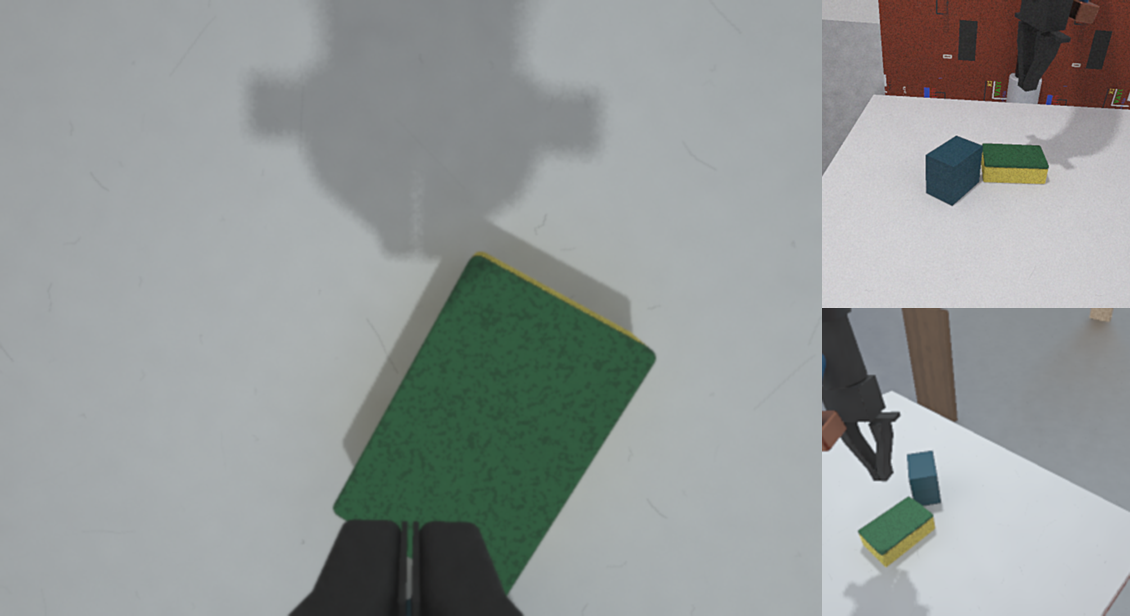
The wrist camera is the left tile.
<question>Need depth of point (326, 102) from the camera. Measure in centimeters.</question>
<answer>Estimated at 23.3 cm.</answer>
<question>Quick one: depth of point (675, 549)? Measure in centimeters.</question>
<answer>About 23.6 cm.</answer>
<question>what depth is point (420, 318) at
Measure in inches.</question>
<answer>It's roughly 9.4 in from the lens.</answer>
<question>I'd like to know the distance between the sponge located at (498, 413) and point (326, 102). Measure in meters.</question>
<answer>The distance is about 0.126 m.</answer>
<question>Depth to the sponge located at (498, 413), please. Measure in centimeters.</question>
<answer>20.3 cm.</answer>
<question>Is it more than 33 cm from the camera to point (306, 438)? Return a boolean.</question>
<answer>false</answer>
